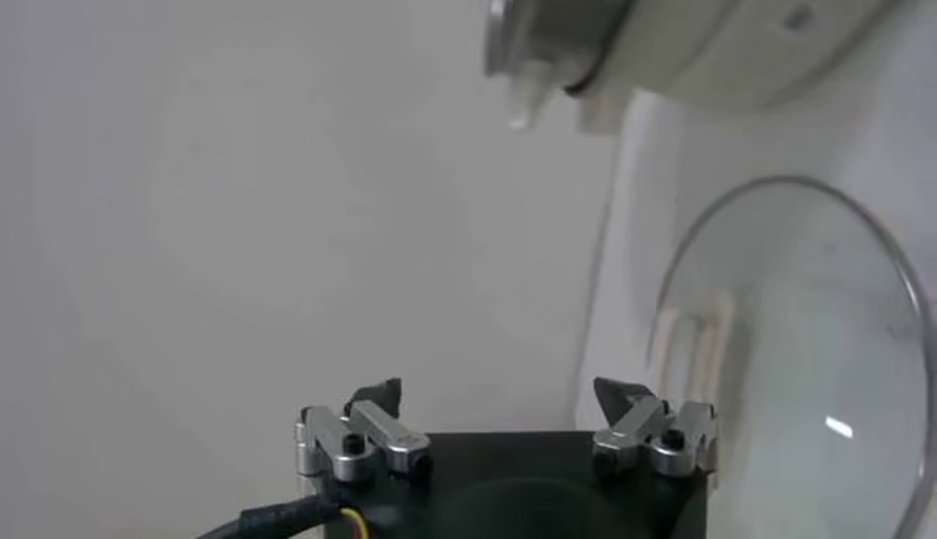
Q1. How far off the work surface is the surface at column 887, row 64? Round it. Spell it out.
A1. Zero centimetres.

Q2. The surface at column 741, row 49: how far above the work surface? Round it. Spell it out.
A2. Seven centimetres.

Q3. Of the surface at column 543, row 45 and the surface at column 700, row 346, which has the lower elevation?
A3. The surface at column 700, row 346.

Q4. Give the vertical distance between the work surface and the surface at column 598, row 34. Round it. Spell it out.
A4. Sixteen centimetres.

